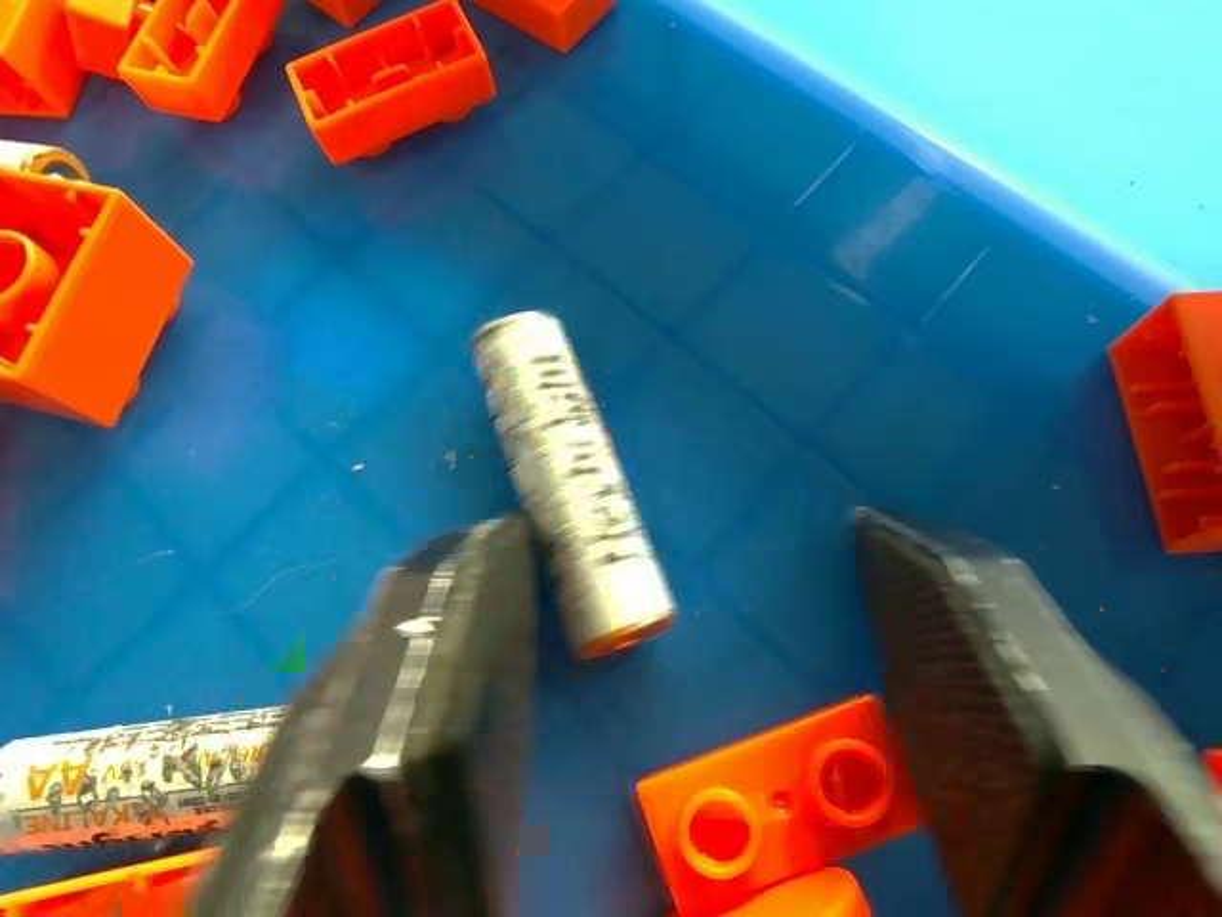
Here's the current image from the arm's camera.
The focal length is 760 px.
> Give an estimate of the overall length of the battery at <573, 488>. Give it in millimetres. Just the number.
47
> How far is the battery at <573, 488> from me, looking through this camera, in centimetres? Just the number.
10
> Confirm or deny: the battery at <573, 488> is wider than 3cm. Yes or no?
no
